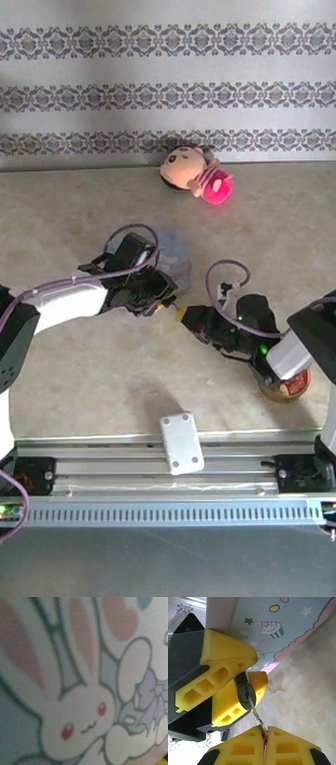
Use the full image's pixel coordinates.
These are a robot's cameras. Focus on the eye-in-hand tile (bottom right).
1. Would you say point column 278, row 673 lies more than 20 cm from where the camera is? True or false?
false
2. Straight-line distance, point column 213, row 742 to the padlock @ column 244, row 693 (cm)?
approximately 68.9 cm
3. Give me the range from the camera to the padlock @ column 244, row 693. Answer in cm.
approximately 9.9 cm
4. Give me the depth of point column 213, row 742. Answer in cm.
approximately 69.3 cm
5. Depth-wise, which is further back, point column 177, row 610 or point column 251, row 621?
point column 177, row 610
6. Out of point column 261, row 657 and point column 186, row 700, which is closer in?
point column 186, row 700
